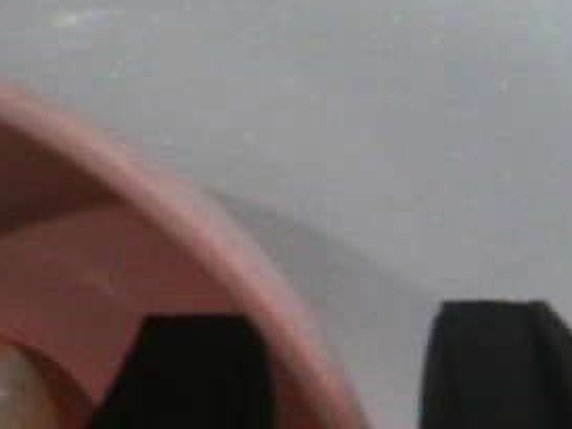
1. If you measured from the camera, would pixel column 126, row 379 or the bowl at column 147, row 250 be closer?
Pixel column 126, row 379.
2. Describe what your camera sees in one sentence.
A pinkish-red, round-rimmed container that looks like a bowl sits on a light grey surface with a pale rounded object partly visible inside it, and two black gripper fingertips show at the bottom.
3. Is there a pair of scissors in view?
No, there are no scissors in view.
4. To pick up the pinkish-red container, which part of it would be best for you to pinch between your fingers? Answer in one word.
Rim
